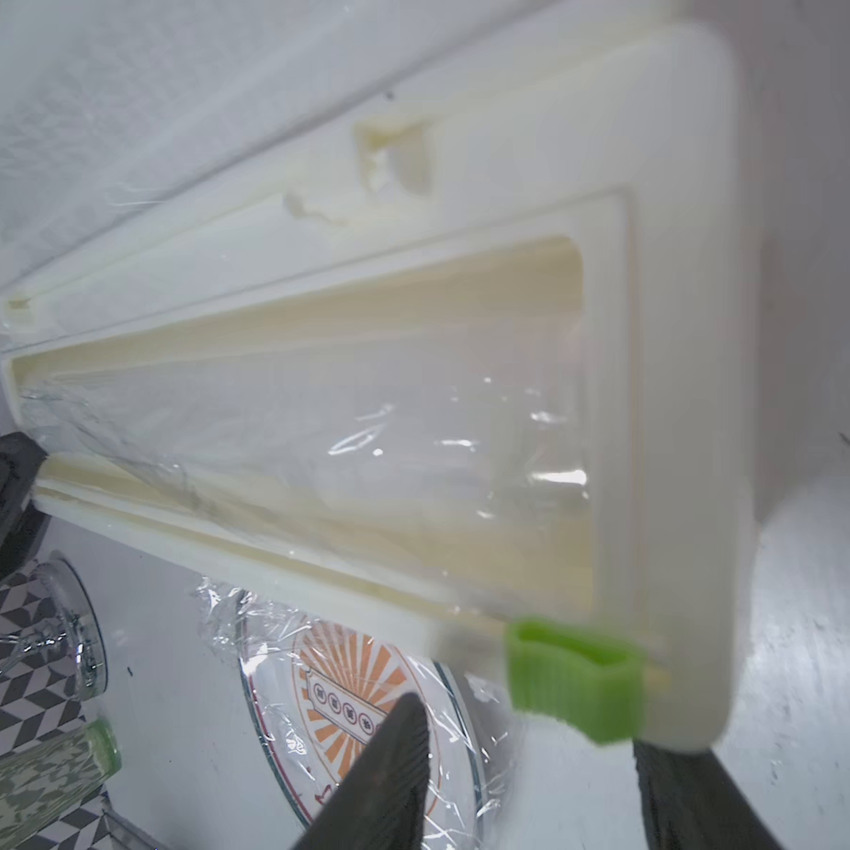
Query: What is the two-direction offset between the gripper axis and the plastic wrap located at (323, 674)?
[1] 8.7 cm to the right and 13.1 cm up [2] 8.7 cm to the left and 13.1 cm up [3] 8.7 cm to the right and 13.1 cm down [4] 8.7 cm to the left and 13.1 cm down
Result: 4
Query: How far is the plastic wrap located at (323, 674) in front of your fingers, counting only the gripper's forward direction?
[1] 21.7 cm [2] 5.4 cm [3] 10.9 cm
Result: 3
